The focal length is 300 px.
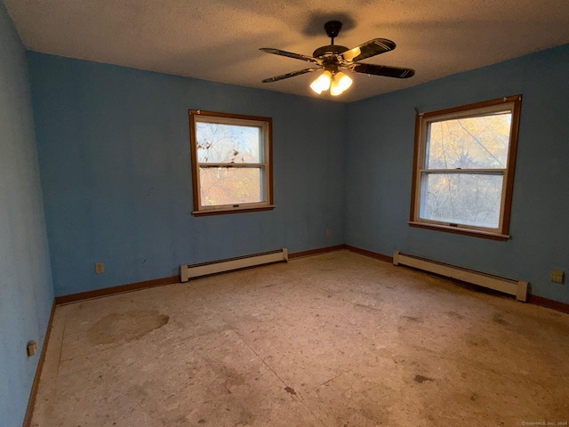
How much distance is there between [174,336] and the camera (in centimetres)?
241

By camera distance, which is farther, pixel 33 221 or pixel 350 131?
pixel 350 131

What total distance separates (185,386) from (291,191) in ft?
9.90

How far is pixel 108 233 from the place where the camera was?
317 cm

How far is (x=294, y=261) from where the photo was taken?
449cm

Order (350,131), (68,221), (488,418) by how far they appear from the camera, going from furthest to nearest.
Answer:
(350,131)
(68,221)
(488,418)

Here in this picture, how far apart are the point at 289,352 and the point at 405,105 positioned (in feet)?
11.4

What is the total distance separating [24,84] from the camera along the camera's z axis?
8.04 feet

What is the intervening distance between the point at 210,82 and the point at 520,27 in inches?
119

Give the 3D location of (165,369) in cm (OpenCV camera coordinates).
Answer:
(-81, 106, 201)

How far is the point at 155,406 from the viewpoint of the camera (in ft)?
5.56

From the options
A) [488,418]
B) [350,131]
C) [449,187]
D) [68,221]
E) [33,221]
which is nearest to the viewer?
[488,418]

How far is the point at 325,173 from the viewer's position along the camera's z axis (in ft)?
15.6

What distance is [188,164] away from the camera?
3551 mm

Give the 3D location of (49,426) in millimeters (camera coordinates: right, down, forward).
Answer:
(-1241, 1124, 1563)

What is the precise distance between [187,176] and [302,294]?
6.34 ft

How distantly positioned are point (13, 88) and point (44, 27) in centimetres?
60

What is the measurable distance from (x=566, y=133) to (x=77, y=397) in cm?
430

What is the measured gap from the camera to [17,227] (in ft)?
5.84

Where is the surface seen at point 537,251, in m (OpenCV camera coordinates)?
(2.50, 0.37, 2.93)

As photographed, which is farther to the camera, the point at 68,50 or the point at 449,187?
the point at 449,187

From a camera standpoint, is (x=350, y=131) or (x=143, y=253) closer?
(x=143, y=253)

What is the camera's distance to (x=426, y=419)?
158cm
